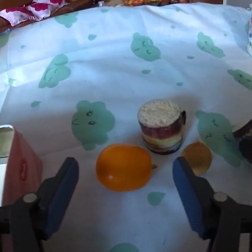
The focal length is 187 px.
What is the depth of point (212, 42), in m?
0.306
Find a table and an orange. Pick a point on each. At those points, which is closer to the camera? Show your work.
Table: pixel (100, 63), depth ≈ 26.2 cm
Orange: pixel (123, 172), depth ≈ 11.6 cm
Comparison: 11.6 < 26.2
Answer: orange
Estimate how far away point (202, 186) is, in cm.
7.9
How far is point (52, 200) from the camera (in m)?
0.069
